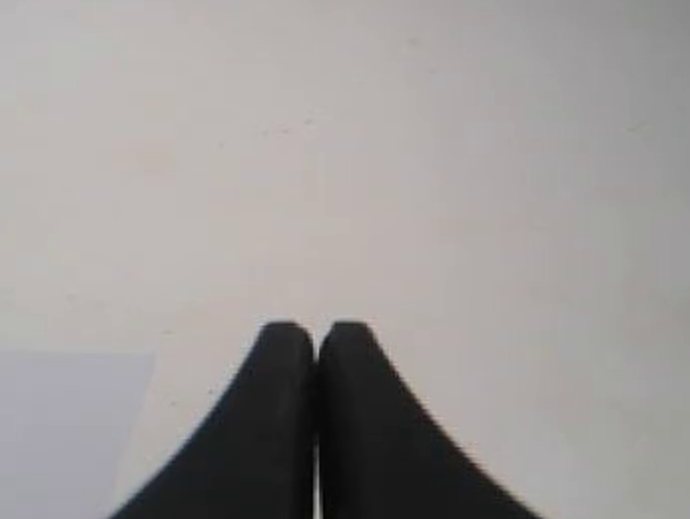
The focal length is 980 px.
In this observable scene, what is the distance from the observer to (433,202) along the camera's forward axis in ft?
1.482

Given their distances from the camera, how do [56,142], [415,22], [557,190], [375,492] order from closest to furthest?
[375,492] → [557,190] → [56,142] → [415,22]

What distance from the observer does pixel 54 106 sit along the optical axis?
0.521 meters

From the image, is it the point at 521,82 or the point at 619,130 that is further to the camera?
the point at 521,82

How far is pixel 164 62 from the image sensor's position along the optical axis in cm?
56.2

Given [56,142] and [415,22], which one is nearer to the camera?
[56,142]

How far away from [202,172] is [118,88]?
0.102 metres

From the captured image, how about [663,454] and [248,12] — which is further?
[248,12]

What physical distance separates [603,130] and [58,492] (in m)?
0.317

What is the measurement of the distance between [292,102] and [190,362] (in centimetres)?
19.8

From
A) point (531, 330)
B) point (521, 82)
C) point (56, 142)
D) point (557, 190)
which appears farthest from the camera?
point (521, 82)

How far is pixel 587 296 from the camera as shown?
1.318ft

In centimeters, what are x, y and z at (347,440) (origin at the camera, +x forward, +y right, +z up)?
(9.0, 0.0, -1.6)

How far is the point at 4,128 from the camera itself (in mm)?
505

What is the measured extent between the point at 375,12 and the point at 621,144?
0.196m

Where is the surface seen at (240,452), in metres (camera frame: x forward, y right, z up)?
(0.087, -0.009, -0.017)

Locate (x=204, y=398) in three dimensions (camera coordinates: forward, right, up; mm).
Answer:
(358, -51, -50)

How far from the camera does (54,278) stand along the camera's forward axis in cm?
41.0

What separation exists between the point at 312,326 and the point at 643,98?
0.247 meters

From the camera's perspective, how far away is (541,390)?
14.23 inches

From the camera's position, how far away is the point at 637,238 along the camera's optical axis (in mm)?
431

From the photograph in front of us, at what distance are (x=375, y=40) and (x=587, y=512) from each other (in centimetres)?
34.0

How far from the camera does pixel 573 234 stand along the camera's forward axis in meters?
0.433
